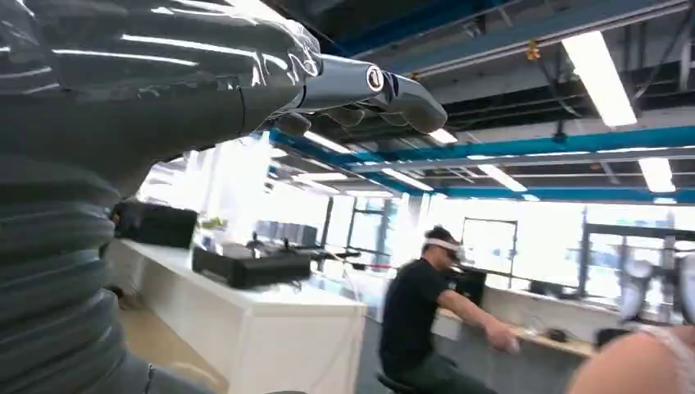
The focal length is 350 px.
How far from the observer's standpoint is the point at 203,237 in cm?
88.8
